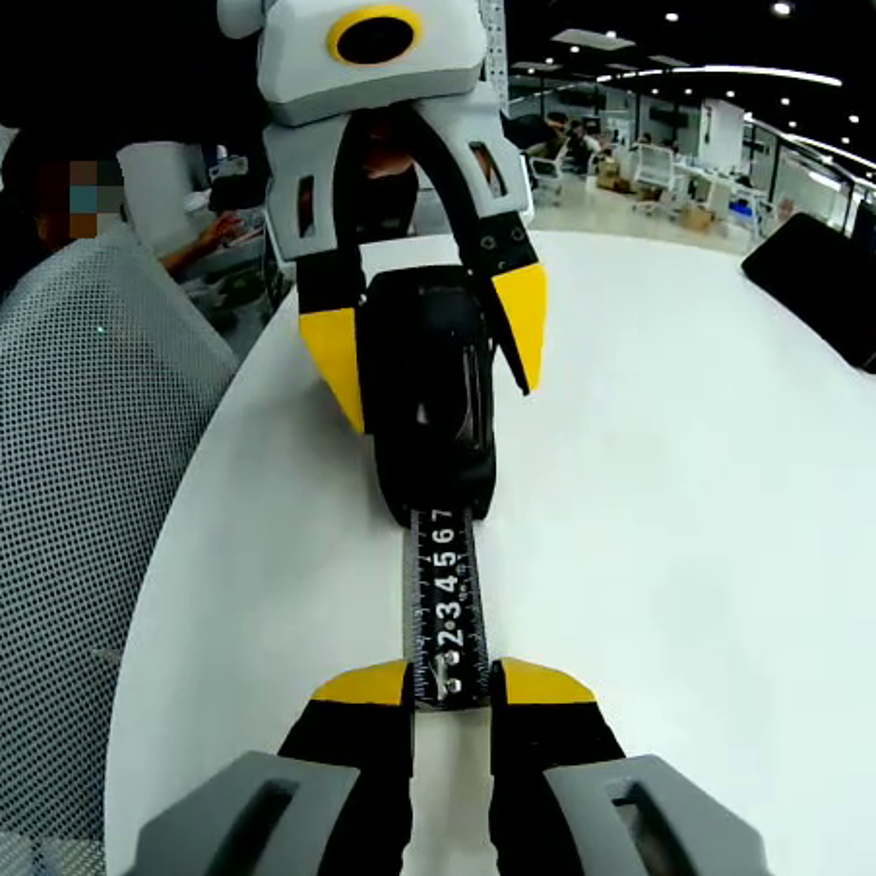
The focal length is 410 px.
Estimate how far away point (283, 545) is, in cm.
16.8
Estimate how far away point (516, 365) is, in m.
0.15
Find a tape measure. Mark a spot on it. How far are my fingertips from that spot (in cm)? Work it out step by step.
Where the fingertips would meet: pixel (465, 645), depth ≈ 12.5 cm
Tape measure: pixel (442, 588), depth ≈ 13.5 cm
Ahead = object depth − fingertip depth = 13.5 − 12.5 = 1.0 cm
Right of the fingertips ≈ -0.8 cm
Down from the fingertips ≈ -1.7 cm
Distance = √(ahead² + right² + down²) = √(1.0² + (-0.8)² + (-1.7)²) = 2.1 cm
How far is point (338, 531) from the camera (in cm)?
17.3
